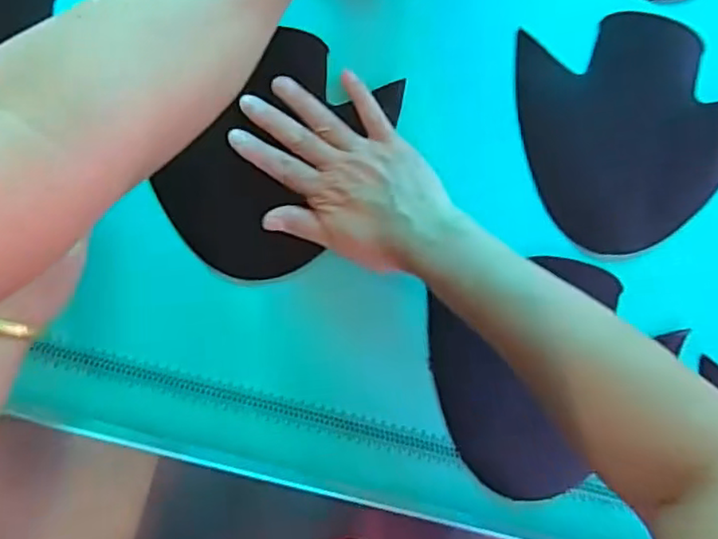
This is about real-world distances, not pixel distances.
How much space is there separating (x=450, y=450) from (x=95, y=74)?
0.40 meters

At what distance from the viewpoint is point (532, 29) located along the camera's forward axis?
0.47 metres

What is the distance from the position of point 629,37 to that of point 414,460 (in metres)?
0.37

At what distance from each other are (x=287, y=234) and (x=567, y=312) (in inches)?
7.78

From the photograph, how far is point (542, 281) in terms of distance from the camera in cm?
40.7

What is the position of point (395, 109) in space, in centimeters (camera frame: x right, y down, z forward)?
(2.7, -12.2, 46.7)

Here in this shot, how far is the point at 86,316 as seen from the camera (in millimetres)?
455

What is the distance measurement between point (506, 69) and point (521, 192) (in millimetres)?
95

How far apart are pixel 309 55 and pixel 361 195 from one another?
115 mm

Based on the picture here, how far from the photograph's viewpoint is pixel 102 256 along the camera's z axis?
17.90 inches

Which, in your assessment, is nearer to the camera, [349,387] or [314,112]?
[314,112]

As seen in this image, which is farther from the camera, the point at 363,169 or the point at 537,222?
the point at 537,222

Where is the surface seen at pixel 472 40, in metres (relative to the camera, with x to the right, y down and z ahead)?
(0.087, -0.178, 0.473)

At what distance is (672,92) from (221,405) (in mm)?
425

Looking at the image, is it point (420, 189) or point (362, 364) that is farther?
point (362, 364)

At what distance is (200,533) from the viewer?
55.1 cm

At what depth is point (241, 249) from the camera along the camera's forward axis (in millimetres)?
475

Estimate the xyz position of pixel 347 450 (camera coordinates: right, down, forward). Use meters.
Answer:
(-0.010, 0.132, 0.509)

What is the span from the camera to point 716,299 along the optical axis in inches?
20.86

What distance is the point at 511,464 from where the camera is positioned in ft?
1.81

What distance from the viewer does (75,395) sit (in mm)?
453
